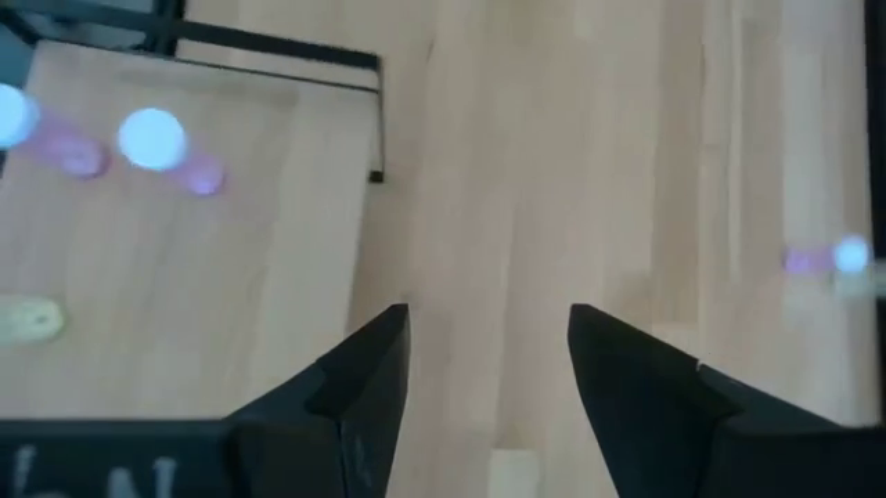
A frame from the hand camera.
Q: For the fingers to point straight at the pink bottle at [38, 132], how much horizontal and vertical travel is needed?
A: 19.2 cm left, 3.3 cm up
Q: how much further forward from fingertips to the round cap at [152, 137]
A: Approx. 10.2 cm
Q: For the gripper to line up with the round cap at [152, 137], what vertical move in the gripper frame is needed?
A: 3.1 cm up
Q: What's the along-axis gap between the gripper tips and the pink bottle at [38, 132]?
A: Approx. 10.6 cm
Q: How should I move, left or right, to get my gripper in line with the round cap at [152, 137]?
A: Left
